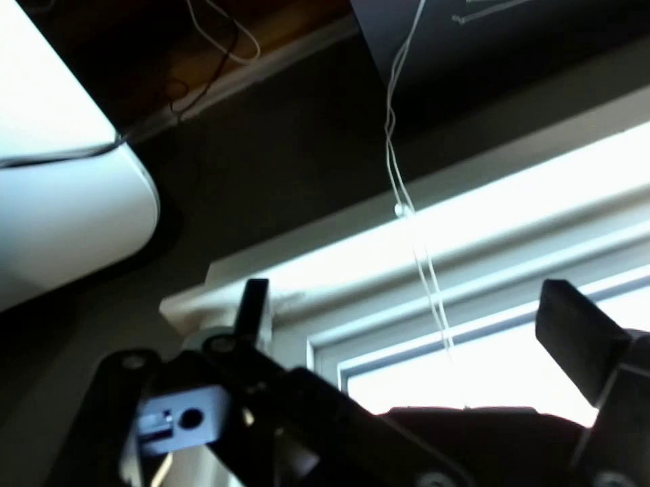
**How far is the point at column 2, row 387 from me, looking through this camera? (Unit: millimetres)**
The depth is 554 mm.

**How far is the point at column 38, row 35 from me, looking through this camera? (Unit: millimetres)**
The depth is 414 mm.

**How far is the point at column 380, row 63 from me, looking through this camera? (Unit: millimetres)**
The depth is 503 mm.

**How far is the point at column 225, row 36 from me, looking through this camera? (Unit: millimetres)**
The depth is 1092 mm.

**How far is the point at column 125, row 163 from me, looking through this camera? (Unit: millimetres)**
The depth is 481 mm.

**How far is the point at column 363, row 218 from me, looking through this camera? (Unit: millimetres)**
The depth is 426 mm.

